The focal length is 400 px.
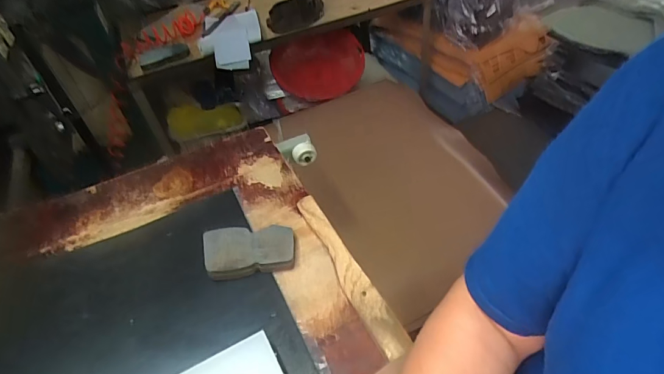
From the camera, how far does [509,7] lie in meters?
1.816

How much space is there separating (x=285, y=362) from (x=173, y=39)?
143.5 centimetres

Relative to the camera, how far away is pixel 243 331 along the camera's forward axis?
1.572ft

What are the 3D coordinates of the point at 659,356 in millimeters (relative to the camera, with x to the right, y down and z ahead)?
(157, 81, 193)

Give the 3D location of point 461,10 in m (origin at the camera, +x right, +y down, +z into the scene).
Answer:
(0.603, -0.822, 1.880)

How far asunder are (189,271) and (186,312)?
2.57 inches

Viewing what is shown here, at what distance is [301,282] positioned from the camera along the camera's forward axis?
1.726 feet

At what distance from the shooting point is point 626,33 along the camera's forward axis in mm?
1460

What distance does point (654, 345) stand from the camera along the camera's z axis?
0.641 ft

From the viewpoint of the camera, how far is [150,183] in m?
0.682

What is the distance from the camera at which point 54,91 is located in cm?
126.5

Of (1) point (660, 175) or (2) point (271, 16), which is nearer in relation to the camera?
(1) point (660, 175)

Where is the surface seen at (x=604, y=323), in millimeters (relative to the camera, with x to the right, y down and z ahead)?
(147, 74, 218)

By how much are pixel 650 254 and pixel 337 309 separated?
1.142 ft

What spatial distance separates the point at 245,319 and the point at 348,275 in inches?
5.39

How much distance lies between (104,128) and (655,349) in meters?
1.693

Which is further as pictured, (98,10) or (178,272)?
(98,10)

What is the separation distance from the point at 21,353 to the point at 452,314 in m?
0.487

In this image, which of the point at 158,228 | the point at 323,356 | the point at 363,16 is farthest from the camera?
the point at 363,16

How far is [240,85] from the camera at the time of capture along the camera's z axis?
1.941 meters

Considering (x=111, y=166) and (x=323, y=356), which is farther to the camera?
(x=111, y=166)

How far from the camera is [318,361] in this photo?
1.468ft

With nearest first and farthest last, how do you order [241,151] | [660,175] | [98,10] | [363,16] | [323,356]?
[660,175], [323,356], [241,151], [98,10], [363,16]
